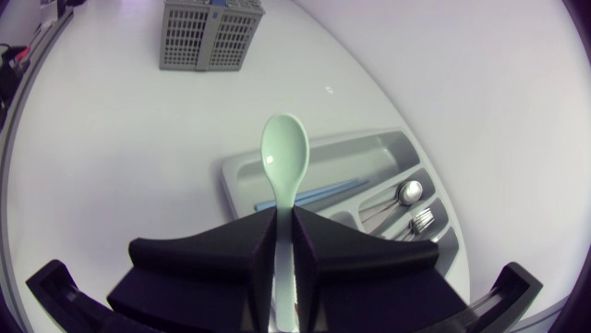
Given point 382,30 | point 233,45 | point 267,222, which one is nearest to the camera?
point 267,222

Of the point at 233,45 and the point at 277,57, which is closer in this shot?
the point at 233,45

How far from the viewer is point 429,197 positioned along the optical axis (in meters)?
0.306

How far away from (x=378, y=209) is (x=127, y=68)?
458 millimetres

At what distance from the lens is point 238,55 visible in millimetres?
302

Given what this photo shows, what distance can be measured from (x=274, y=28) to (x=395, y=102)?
0.422 m

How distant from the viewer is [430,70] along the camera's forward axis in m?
0.454

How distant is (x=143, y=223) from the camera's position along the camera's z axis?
0.164 m

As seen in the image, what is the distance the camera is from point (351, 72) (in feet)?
1.797

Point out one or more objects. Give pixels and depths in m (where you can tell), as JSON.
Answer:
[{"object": "pale green spoon", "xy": [283, 147], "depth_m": 0.104}, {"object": "grey drawer organizer", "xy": [242, 180]}]

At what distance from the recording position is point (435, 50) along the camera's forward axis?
1.383ft

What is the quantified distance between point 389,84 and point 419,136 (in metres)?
0.186

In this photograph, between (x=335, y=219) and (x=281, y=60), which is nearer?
(x=335, y=219)

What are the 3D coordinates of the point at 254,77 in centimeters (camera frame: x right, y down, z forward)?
(-5.7, -13.8, 34.9)

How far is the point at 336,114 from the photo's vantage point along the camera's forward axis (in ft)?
1.294

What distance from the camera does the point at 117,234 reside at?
144mm

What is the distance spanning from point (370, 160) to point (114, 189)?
1.279 feet

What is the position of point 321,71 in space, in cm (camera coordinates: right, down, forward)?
(8.3, -20.0, 46.9)
